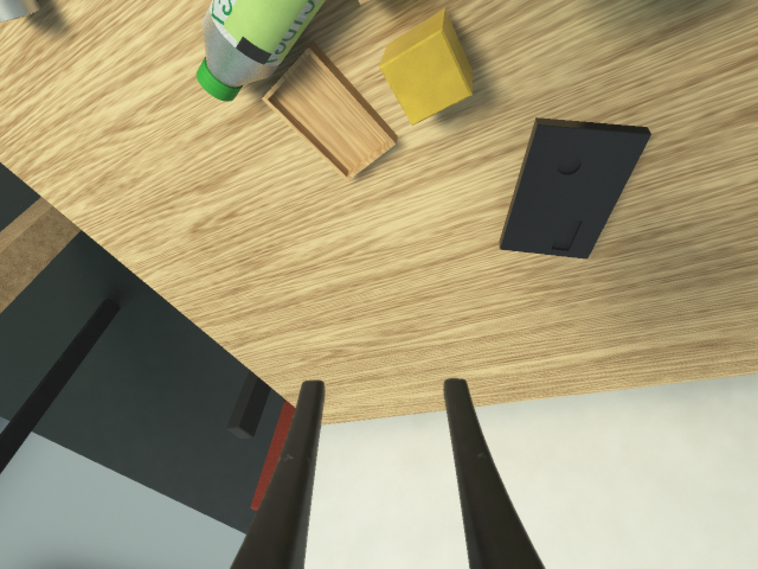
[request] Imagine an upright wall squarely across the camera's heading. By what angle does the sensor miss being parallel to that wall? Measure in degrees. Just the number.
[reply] 43
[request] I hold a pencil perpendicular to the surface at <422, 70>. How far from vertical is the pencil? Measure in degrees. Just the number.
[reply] 0
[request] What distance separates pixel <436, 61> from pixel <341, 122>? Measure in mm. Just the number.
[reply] 106
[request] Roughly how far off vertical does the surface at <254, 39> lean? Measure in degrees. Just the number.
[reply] 74
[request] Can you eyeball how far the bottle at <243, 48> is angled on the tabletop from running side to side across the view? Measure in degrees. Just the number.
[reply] 48
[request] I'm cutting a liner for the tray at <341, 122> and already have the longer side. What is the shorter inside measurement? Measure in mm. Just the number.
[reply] 51
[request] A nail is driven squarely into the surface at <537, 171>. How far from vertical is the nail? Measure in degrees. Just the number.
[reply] 0
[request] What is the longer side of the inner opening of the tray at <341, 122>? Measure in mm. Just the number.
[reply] 87
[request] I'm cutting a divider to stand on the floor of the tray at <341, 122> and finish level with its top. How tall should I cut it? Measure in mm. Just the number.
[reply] 10
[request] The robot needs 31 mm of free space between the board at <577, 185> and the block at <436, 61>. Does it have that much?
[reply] yes
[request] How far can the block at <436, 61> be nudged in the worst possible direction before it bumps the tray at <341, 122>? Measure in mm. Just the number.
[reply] 31
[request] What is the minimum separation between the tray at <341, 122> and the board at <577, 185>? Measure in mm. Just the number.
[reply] 105
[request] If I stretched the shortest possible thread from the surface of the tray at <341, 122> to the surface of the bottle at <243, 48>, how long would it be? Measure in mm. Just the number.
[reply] 8
